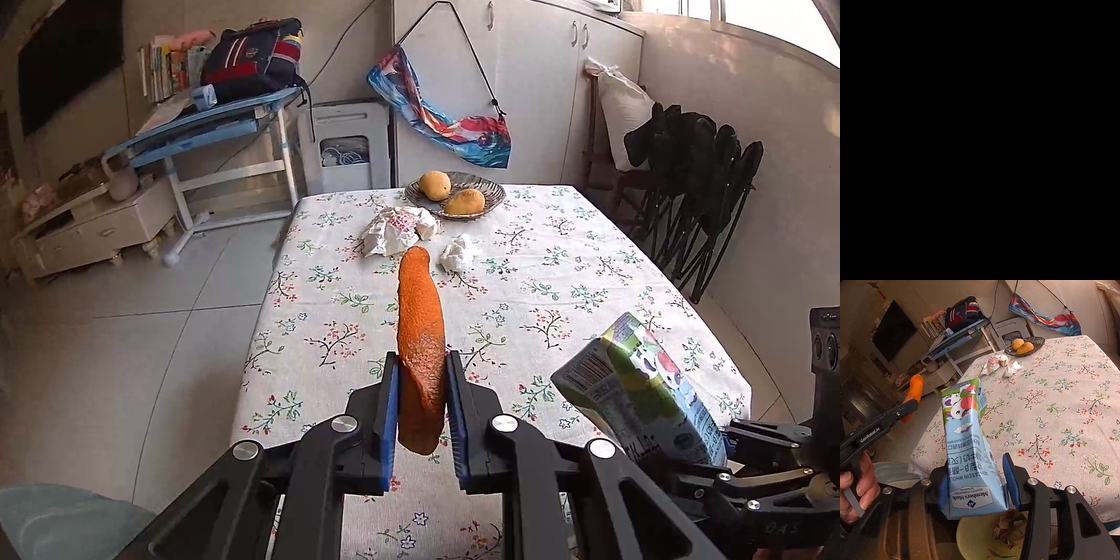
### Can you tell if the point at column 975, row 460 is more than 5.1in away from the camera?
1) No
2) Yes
1

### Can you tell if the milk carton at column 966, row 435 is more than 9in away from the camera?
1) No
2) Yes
1

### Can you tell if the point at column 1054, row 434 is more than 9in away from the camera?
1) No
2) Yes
1

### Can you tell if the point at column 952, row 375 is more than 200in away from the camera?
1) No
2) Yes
1

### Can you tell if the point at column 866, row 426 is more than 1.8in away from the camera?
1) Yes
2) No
1

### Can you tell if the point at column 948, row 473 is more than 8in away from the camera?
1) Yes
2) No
2

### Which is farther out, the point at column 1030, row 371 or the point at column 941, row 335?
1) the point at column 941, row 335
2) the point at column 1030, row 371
1

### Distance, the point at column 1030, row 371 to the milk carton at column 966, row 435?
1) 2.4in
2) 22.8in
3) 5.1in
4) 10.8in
4

